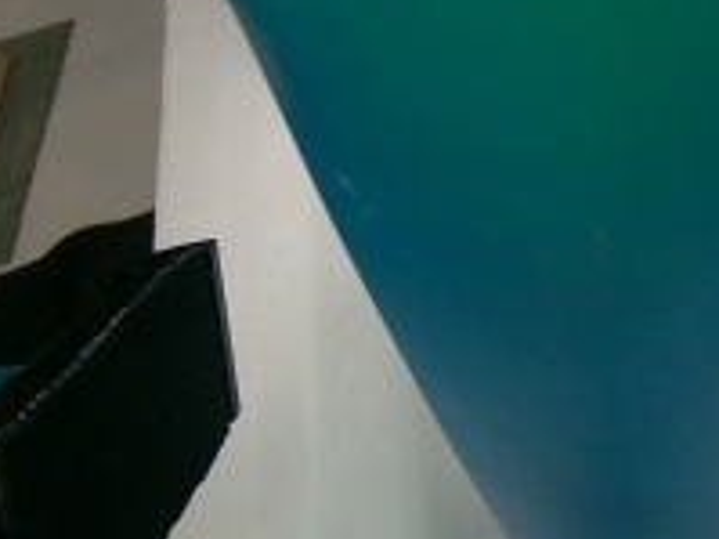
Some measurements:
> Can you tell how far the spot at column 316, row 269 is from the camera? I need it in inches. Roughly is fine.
8 inches
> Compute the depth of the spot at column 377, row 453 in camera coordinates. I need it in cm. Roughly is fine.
18 centimetres
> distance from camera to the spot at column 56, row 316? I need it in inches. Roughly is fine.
13 inches
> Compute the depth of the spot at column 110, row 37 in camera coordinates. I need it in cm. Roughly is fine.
155 centimetres
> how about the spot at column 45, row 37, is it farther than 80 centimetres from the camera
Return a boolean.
true
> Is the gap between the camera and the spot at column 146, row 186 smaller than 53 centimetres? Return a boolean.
false
